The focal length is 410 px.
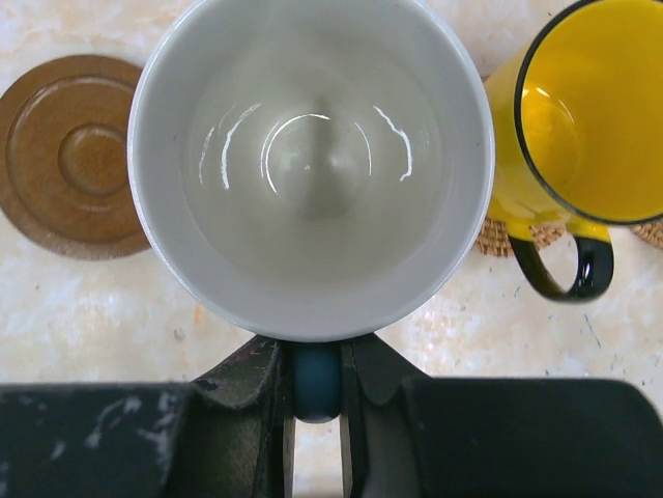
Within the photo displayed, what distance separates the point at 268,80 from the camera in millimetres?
115

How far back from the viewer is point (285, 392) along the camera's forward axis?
76mm

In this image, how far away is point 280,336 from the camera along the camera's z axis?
95 millimetres

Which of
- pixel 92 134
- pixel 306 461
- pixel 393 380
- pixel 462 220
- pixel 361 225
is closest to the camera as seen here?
pixel 393 380

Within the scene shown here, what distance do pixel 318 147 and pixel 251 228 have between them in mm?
39

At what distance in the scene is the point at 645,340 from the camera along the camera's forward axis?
0.26m

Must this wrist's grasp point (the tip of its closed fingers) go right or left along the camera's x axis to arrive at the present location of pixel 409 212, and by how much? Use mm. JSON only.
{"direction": "right", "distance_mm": 27}

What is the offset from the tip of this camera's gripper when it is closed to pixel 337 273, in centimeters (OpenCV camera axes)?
(0.5, -1.4, -3.5)

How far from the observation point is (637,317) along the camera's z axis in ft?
0.84

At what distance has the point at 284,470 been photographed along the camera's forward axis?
7.4 centimetres

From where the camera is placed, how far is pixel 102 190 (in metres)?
0.22

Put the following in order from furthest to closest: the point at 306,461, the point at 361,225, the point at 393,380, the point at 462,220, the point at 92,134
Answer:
the point at 306,461 > the point at 92,134 > the point at 361,225 > the point at 462,220 > the point at 393,380

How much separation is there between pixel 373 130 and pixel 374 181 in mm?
16

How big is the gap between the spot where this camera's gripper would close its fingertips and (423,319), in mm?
113

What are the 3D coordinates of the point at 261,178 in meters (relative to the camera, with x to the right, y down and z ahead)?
(-0.023, -0.024, 0.132)

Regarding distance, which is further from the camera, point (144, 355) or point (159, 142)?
point (144, 355)

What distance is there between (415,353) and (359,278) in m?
0.15

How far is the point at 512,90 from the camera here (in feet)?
0.50

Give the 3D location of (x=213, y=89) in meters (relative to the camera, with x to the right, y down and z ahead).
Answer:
(-0.030, -0.042, 0.104)

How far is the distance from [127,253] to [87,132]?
69mm

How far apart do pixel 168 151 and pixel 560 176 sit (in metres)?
0.22

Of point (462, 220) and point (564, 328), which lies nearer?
point (462, 220)

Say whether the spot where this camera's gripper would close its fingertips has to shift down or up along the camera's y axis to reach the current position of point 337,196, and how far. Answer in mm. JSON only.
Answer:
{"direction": "up", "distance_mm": 39}

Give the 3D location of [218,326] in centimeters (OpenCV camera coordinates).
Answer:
(-6.6, 4.3, 23.5)

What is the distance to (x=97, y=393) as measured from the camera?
0.109 ft

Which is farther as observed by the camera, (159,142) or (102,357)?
(102,357)

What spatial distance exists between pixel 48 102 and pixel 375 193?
0.631 ft
